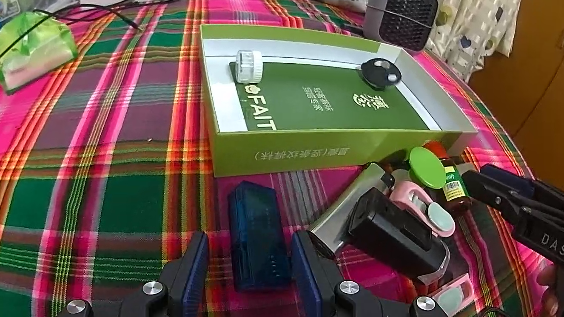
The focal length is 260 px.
Input: The pink clip at (423, 202) is fixed in place. Closer to the camera or farther from it: which way does the grey fan heater at (402, 7) have to go to reach it? Format: JSON
Output: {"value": "closer"}
Input: What horizontal direction, left or right, takes the green-lidded jar at (426, 167) to the green open box at (317, 153) in this picture? Format: JSON
Output: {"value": "left"}
Input: Which way must the pink clip at (423, 202) move to reach the white cap at (249, 65), left or right? Format: JSON
Output: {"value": "left"}
Input: quick one: does the white cap at (249, 65) move right or left to get to the black round gadget at (380, 72)? Format: JSON
Output: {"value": "right"}
